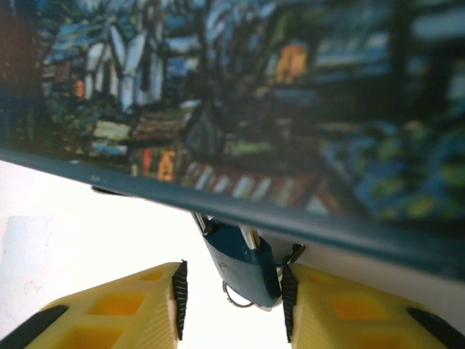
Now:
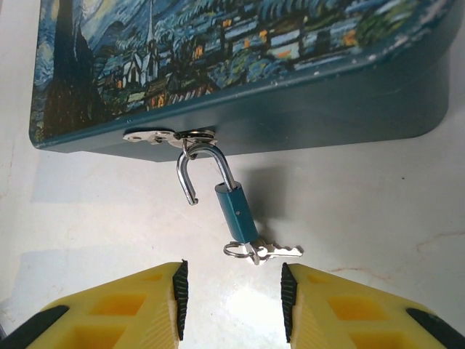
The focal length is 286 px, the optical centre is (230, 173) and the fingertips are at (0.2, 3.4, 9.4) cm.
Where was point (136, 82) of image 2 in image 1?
[113, 97]
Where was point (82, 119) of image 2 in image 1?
[20, 134]
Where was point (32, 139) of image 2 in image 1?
out of view
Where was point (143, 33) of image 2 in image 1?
out of view
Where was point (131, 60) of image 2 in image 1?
[103, 41]
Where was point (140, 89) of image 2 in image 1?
[120, 115]
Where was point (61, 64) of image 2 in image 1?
out of view
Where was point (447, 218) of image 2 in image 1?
out of view
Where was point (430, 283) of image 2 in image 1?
out of view
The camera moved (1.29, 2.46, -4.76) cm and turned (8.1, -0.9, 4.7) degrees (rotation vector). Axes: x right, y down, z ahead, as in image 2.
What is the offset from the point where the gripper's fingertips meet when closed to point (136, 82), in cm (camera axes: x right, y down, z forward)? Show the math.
In image 1: (113, 97)
Lens distortion: small
Corrected for the turn = (113, 97) rotated by (-8.1, 0.9, -4.7) degrees = (117, 149)
Disparity in y = 149 − 82 = 67 px
Pixels from centre = 149 − 173 = -24 px
Depth = (focal length × move down − pixels from centre × move ahead) ÷ disparity = (286 × 2.46 − (-24) × (-4.76)) ÷ 67 = (703.56 − 114.24) ÷ 67 = 589.32 ÷ 67 = 8.8 cm
Right of the camera = (x − centre x) × depth ÷ focal length = (136 − 230) × 8.8 ÷ 286 = -2.9 cm
Down from the camera = (y − centre y) × depth ÷ focal length = (82 − 173) × 8.8 ÷ 286 = -2.8 cm
Offset = (right, down, depth) − fingertips = (-2.9, -2.8, 8.8) − (0.2, 3.4, 9.4) = (-3.1, -6.2, -0.6) cm
If I closed now, would that point be between the fingertips? no
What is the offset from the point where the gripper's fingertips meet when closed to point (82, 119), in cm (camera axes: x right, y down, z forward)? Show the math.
In image 1: (20, 134)
Lens distortion: small
Corrected for the turn = (20, 134) rotated by (-8.1, 0.9, -4.7) degrees = (27, 192)
Disparity in y = 192 − 119 = 73 px
Pixels from centre = 192 − 173 = 19 px
Depth = (focal length × move down − pixels from centre × move ahead) ÷ disparity = (286 × 2.46 − 19 × (-4.76)) ÷ 73 = (703.56 − (-90.44)) ÷ 73 = 794 ÷ 73 = 10.9 cm
Right of the camera = (x − centre x) × depth ÷ focal length = (82 − 230) × 10.9 ÷ 286 = -5.6 cm
Down from the camera = (y − centre y) × depth ÷ focal length = (119 − 173) × 10.9 ÷ 286 = -2.1 cm
Offset = (right, down, depth) − fingertips = (-5.6, -2.1, 10.9) − (0.2, 3.4, 9.4) = (-5.8, -5.5, 1.5) cm
If I closed now, would that point be between the fingertips? no
